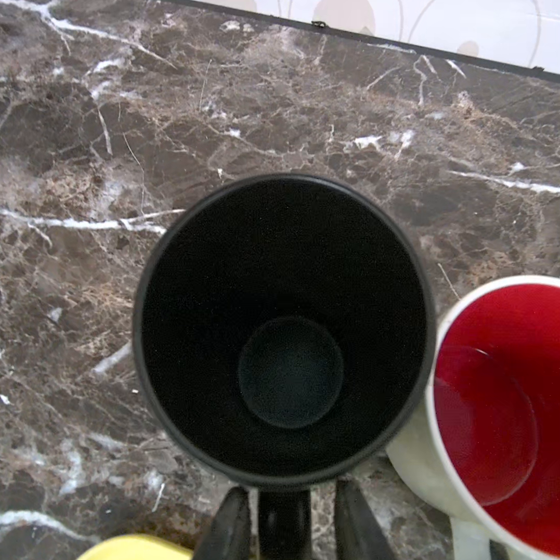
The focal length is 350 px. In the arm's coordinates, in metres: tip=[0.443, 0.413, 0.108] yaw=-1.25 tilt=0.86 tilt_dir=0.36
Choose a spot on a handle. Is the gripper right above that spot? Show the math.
Handle: pixel (285, 507)
Going straight down, the gripper lands at: (291, 497)
Offset right in the picture ~ -0.002 m
Offset up in the picture ~ -0.003 m
Picture right, in the arm's axes = (cos(yaw), sin(yaw)) = (cos(-1.25), sin(-1.25)) = (0.315, -0.949)
Picture up, in the arm's axes = (-sin(yaw), cos(yaw)) = (0.949, 0.315)
Move = offset right * picture right + offset up * picture up = -0.002 * (0.315, -0.949) + (-0.003) * (0.949, 0.315) = (-0.003, 0.001) m
Goal = tip + move = (0.443, 0.413) + (-0.003, 0.001) = (0.440, 0.414) m
Distance to move = sqrt((-0.003)**2 + 0.001**2) = 0.003 m
Lined up (within 0.02 m)? 0.003 < 0.02, so yes
